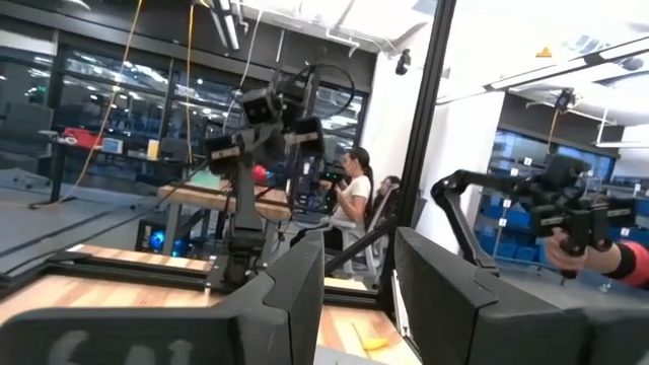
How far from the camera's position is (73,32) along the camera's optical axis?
3.81 meters

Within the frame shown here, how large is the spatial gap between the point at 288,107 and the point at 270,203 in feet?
5.28

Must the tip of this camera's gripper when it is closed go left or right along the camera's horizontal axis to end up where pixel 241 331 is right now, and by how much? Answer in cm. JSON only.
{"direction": "left", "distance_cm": 2.0}

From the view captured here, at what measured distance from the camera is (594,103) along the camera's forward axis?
4.64 metres

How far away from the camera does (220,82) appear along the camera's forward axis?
166.67 inches

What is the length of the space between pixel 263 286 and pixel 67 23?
5.17 metres

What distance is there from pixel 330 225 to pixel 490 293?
2391 millimetres

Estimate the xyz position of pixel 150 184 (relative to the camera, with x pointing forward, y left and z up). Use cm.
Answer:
(380.2, 206.6, 2.0)

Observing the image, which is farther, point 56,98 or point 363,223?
point 56,98

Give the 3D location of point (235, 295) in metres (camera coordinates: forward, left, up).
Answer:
(0.064, 0.018, -0.021)

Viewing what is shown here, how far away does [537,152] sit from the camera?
5095 millimetres

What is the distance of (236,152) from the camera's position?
0.52 m

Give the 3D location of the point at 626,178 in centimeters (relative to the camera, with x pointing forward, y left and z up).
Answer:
(493.8, -453.6, 10.3)

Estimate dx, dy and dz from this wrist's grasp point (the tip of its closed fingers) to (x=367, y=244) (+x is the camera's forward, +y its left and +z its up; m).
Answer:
(0.676, -0.084, -0.122)

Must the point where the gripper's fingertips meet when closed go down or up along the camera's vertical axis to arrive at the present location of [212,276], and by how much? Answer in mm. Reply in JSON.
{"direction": "down", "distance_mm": 186}

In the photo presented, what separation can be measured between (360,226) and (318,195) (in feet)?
1.47

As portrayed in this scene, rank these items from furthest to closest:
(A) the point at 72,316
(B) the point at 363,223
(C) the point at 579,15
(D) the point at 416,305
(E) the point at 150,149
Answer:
1. (E) the point at 150,149
2. (C) the point at 579,15
3. (B) the point at 363,223
4. (D) the point at 416,305
5. (A) the point at 72,316

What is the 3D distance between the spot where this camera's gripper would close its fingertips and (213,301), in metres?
0.66

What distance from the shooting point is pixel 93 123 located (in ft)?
12.93

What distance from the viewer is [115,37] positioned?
153.39 inches

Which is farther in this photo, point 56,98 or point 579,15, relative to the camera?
point 56,98

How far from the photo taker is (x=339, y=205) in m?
2.45

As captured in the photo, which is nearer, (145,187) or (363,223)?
(363,223)

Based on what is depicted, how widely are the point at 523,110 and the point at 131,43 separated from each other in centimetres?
560.7

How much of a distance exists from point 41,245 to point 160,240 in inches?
45.21

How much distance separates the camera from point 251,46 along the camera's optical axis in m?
4.28

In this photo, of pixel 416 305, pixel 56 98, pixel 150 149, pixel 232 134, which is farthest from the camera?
pixel 56 98
